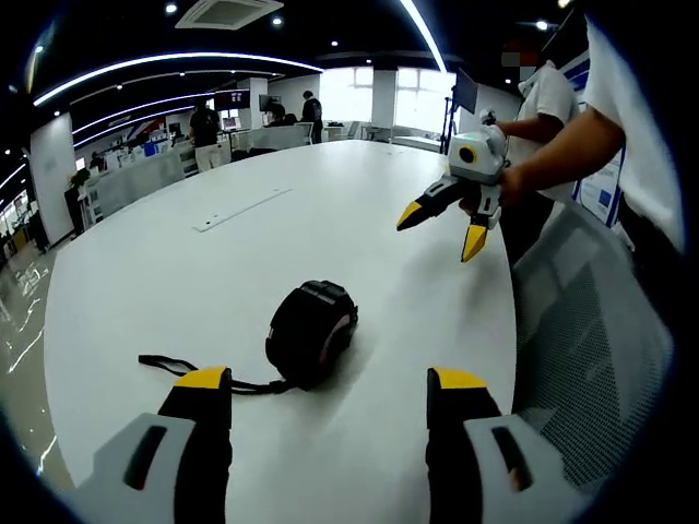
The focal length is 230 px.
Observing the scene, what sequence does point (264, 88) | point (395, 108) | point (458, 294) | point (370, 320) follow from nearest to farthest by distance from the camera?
point (370, 320), point (458, 294), point (395, 108), point (264, 88)

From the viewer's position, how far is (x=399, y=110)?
467.8 cm

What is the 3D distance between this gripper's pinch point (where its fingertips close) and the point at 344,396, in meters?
0.090

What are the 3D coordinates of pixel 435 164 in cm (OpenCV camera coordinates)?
(54.3, -58.3, 114.1)

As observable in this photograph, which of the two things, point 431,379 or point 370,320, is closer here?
point 431,379

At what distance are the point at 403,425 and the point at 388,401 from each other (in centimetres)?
2.8

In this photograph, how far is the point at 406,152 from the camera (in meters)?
1.400

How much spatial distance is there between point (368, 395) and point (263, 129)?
2042 millimetres

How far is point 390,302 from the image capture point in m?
0.282

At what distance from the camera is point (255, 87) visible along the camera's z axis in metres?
4.976

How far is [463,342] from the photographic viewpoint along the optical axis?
0.756ft

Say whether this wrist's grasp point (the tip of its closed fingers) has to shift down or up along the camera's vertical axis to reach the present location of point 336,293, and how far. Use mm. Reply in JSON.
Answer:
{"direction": "up", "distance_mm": 38}

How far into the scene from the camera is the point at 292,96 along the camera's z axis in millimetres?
5630

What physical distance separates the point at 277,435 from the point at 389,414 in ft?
0.321

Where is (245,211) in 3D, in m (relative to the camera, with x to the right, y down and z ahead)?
(-0.221, -0.130, 0.498)

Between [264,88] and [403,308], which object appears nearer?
[403,308]

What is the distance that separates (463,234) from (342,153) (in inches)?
36.55

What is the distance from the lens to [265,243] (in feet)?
1.256

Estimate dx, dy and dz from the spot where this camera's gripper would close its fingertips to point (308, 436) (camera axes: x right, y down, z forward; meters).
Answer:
(-0.029, 0.082, 0.037)

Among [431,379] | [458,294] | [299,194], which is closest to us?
[431,379]

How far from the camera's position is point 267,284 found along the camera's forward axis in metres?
0.301

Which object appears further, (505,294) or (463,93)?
(463,93)

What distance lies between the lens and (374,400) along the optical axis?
0.182 m

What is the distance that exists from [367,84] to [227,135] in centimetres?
415.5

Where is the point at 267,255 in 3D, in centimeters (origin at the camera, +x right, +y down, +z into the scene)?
(-11.5, -1.7, 35.4)

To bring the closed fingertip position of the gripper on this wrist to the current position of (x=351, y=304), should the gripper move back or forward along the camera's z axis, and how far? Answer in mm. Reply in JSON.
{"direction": "forward", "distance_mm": 78}

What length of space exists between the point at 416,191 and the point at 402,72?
596.3 cm
